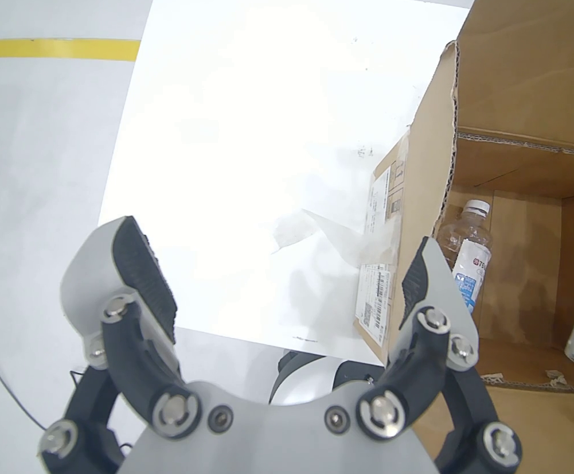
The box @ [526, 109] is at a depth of 22.4 centimetres.
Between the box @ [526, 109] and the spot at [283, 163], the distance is 29.4 centimetres.
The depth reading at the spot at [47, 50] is 111.2 centimetres.
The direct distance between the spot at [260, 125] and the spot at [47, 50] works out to 142.9 centimetres.
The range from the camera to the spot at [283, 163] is 42.5 centimetres.
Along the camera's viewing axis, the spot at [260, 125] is 42.8 centimetres out.
